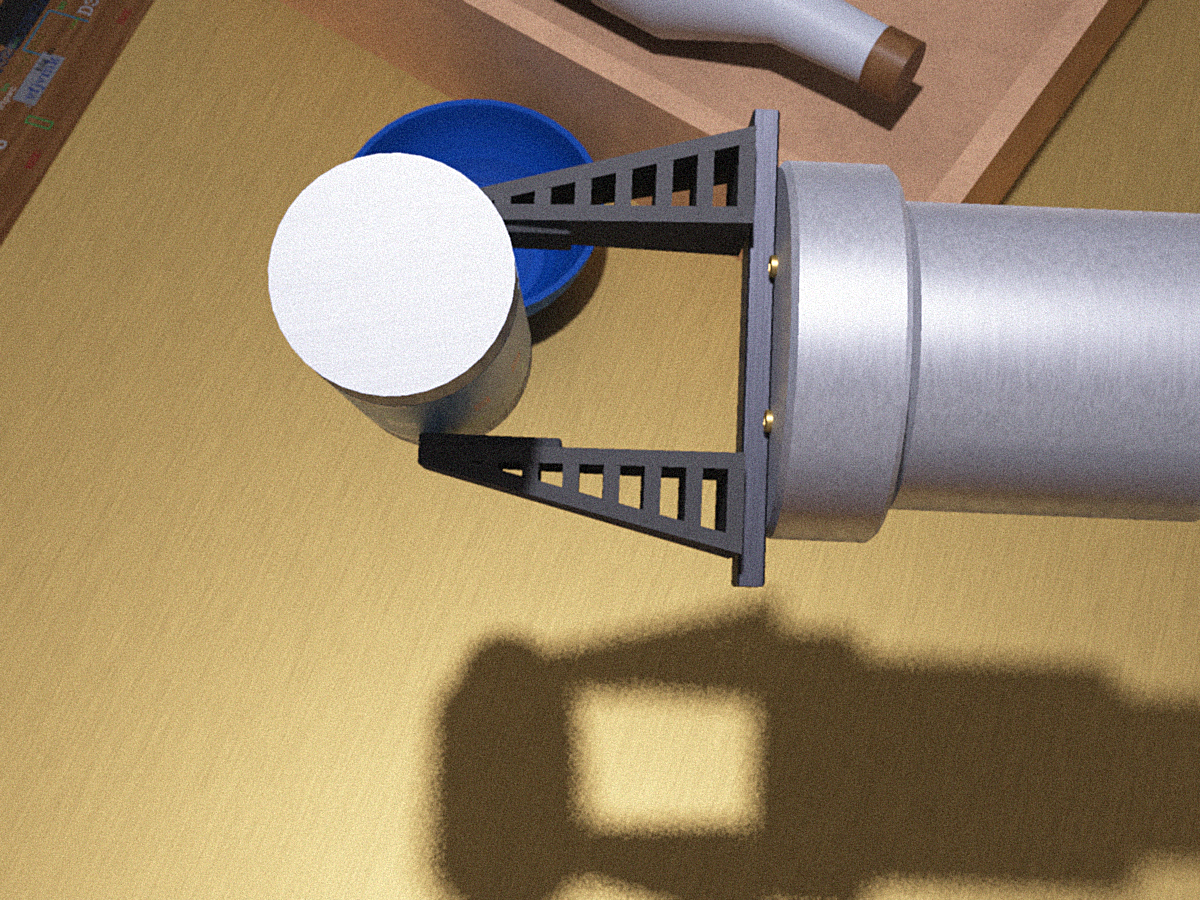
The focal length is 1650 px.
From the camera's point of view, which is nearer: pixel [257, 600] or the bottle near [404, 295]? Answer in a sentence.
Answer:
That would be the bottle near [404, 295].
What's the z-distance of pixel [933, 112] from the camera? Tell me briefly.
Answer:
Somewhere near 782 mm.
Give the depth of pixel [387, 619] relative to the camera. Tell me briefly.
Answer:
Estimated at 667 mm.
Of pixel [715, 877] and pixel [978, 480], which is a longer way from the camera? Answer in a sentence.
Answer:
Pixel [715, 877] is the more distant one.
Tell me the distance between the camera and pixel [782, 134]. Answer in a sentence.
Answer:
It's about 776 mm away.
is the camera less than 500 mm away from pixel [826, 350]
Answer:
Yes.
